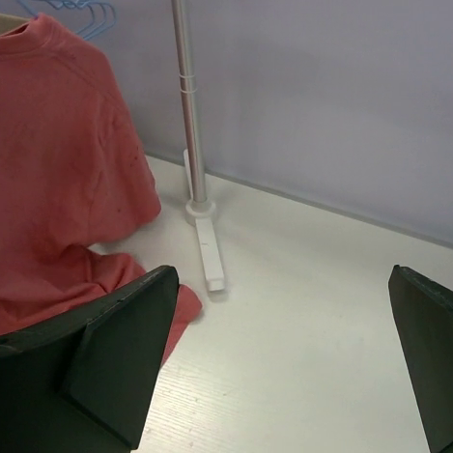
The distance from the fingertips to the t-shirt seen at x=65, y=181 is 43.8 cm.
